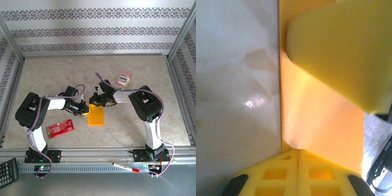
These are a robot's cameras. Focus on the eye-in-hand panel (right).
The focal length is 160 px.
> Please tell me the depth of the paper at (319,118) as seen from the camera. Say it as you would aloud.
ten centimetres
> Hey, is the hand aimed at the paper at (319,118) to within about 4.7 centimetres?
yes
